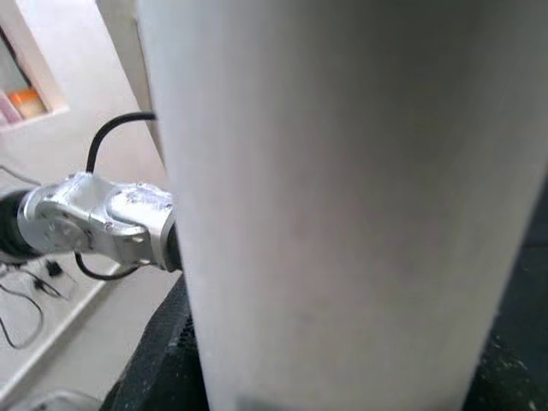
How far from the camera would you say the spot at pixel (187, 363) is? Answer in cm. Close to 6.3 cm.
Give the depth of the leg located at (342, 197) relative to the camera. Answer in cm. It's about 4.4 cm away.
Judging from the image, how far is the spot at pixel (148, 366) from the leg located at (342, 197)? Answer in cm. Somewhere around 4.5 cm.
